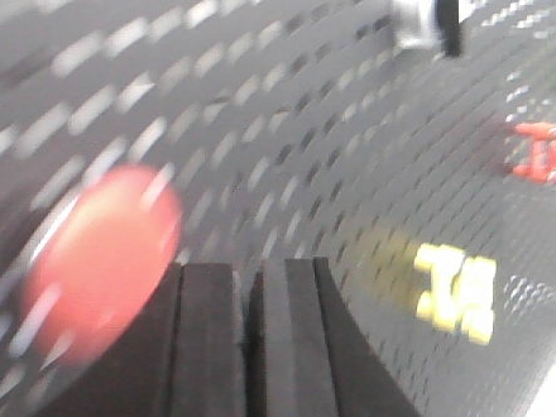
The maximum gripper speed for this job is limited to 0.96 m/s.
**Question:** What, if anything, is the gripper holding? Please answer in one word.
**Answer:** Nothing

**Question:** Can you tell how far pixel (x=283, y=413) is from the camera, in centimeters?
**Answer:** 7.7

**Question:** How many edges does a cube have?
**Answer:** Twelve edges

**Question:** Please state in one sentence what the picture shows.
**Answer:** The picture shows a blurred, close view of dark perforated panels bearing red and yellow objects, with a dark gripper in the foreground.

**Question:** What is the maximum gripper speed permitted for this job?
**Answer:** 0.96 m/s

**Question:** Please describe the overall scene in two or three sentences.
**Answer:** The image shows dark perforated panels with pale holes, seen at an angle and somewhat out of focus. A rounded red object is on the left, while a yellow object and a smaller red object are on the right. Dark gripper fingers extend upward from the bottom edge.

